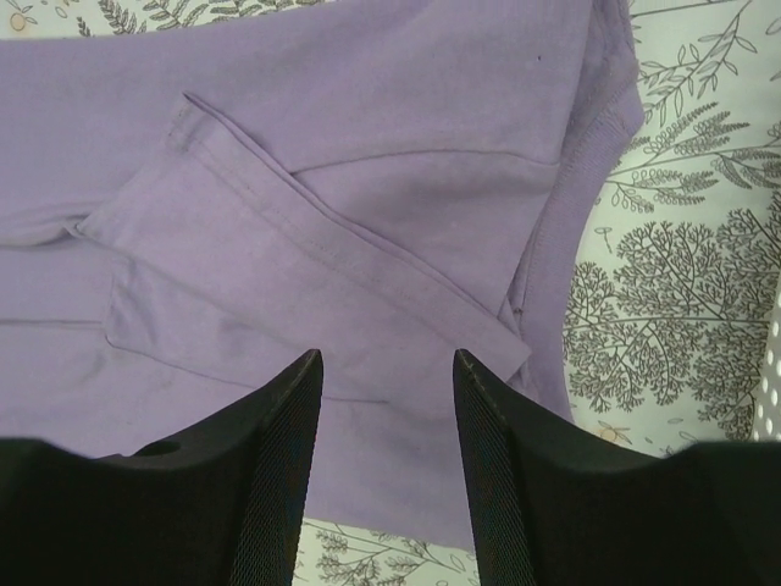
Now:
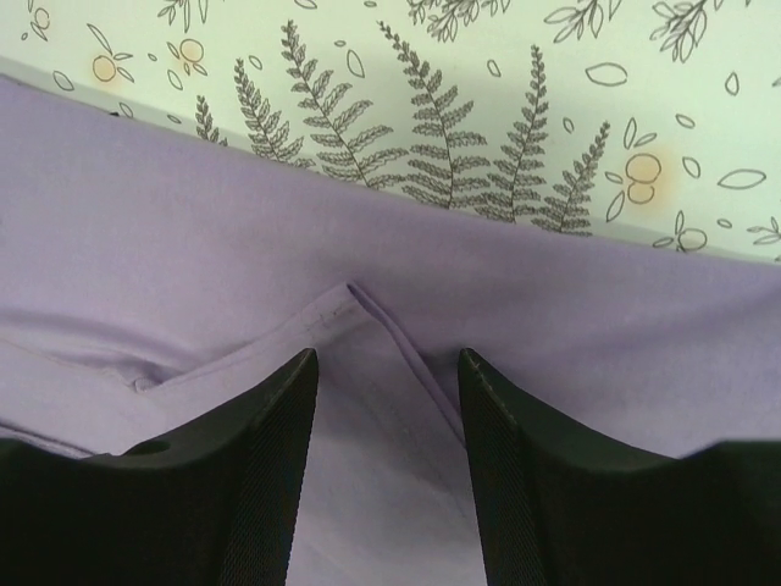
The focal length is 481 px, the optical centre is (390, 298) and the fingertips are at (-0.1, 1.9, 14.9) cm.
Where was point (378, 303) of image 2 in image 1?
[210, 105]
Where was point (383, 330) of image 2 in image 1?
[220, 124]
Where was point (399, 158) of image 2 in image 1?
[204, 10]
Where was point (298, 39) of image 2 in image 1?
out of view
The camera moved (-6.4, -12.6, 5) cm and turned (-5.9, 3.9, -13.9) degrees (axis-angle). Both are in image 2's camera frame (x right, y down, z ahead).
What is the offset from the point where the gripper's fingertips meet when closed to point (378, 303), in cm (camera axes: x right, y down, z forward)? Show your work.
Same point in image 1: (210, 105)
Lens distortion: small
With the camera's turn undone = (210, 105) rotated by (5.9, -3.9, 13.9) degrees = (224, -7)
Parallax in y = -7 - 303 = -310 px
Pixels from centre = -7 - 298 = -305 px
Depth = (focal length * move down - pixels from centre * move ahead) / parallax = (481 * (-12.6) - (-305) * 5) / (-310) = (-6060.6 - (-1525)) / (-310) = -4535.6 / (-310) = 14.6 cm
Right of the camera = (x - centre x) * depth / focal length = (378 - 390) * 14.6 / 481 = -0.4 cm
Down from the camera = (y - centre y) * depth / focal length = (303 - 298) * 14.6 / 481 = 0.2 cm
From the fingertips = (right, down, depth) - fingertips = (-0.4, 0.2, 14.6) - (-0.1, 1.9, 14.9) = (-0.3, -1.7, -0.3) cm
Is that point where the fingertips would close? maybe
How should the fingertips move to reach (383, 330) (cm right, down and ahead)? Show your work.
Same point in image 1: (220, 124)
Lens distortion: small
With the camera's turn undone = (220, 124) rotated by (5.9, -3.9, 13.9) degrees = (230, 17)
Parallax in y = 17 - 330 = -313 px
Pixels from centre = 17 - 298 = -281 px
Depth = (focal length * move down - pixels from centre * move ahead) / parallax = (481 * (-12.6) - (-281) * 5) / (-313) = (-6060.6 - (-1405)) / (-313) = -4655.6 / (-313) = 14.9 cm
Right of the camera = (x - centre x) * depth / focal length = (383 - 390) * 14.9 / 481 = -0.2 cm
Down from the camera = (y - centre y) * depth / focal length = (330 - 298) * 14.9 / 481 = 1.0 cm
From the fingertips = (right, down, depth) - fingertips = (-0.2, 1.0, 14.9) - (-0.1, 1.9, 14.9) = (-0.1, -0.9, 0.0) cm
Is that point where the fingertips would close? maybe
